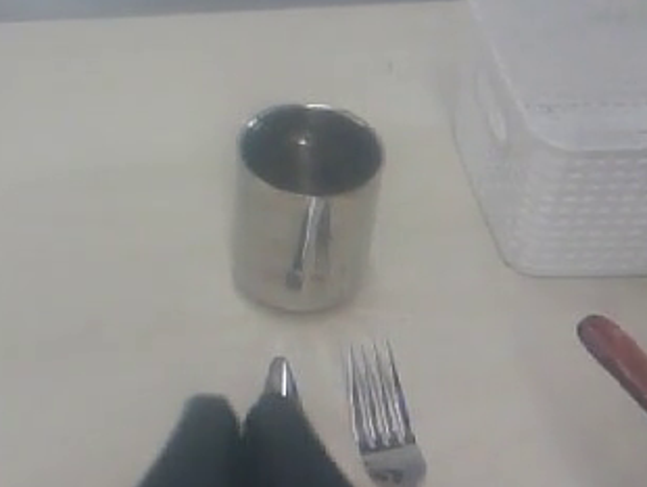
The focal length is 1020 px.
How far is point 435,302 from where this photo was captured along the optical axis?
51.2cm

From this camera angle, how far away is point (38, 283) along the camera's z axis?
49.2 cm

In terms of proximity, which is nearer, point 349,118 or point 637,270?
point 349,118

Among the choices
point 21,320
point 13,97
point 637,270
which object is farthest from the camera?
point 13,97

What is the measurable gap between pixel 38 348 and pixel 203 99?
0.211 metres

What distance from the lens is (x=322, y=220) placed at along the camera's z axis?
444mm

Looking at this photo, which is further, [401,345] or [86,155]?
[86,155]

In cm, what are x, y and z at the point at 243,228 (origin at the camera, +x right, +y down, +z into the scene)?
(-3.7, -0.7, 46.8)

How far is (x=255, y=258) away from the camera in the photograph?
0.473m

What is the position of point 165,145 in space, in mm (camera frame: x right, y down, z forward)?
(-90, -56, 579)

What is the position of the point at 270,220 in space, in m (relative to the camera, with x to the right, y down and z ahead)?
(-0.023, -0.010, 0.449)

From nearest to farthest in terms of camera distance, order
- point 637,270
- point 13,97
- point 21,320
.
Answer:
point 21,320
point 637,270
point 13,97

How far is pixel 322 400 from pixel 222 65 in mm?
265

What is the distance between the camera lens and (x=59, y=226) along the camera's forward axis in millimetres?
522

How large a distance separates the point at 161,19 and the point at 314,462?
24.08 inches

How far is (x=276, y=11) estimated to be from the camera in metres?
0.695

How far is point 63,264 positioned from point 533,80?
298 mm

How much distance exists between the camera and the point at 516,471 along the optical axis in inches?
17.49

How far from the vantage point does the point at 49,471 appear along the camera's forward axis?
41.8 cm

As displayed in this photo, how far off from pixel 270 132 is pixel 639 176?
170 mm

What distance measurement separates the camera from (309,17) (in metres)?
0.695

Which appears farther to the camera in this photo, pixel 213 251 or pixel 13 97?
pixel 13 97

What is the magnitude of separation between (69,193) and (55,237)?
0.035m
